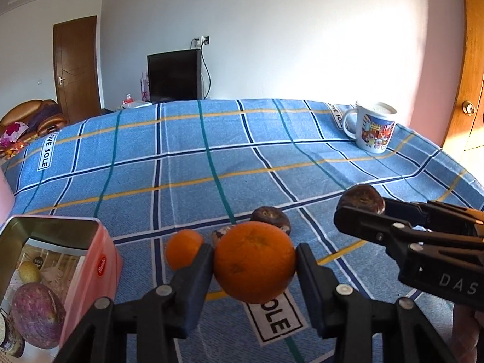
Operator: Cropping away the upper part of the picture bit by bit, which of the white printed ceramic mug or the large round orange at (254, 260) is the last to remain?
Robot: the large round orange
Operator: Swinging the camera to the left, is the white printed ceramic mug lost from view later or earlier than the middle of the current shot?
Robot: earlier
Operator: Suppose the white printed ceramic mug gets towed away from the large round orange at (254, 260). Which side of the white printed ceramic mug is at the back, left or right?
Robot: left
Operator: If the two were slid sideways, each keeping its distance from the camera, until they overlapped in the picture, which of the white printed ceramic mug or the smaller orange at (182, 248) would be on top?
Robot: the smaller orange
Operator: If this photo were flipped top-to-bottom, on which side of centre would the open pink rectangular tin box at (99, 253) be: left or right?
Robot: left
